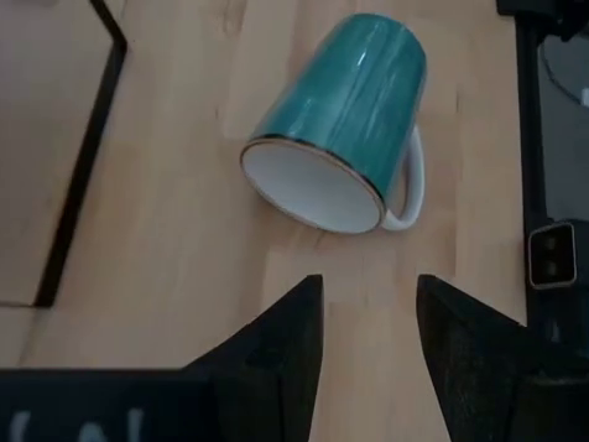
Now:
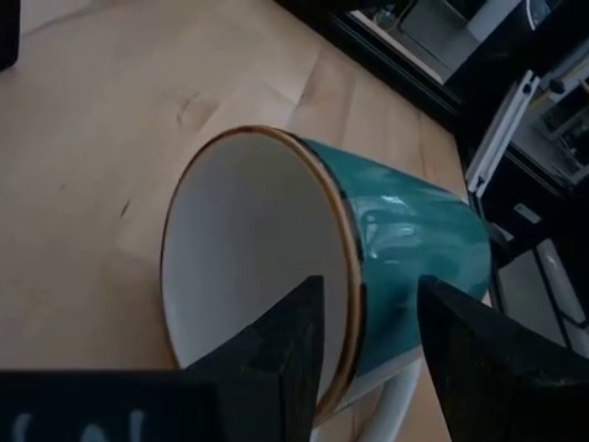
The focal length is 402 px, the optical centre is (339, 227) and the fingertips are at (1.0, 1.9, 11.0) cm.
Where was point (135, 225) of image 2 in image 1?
[228, 117]
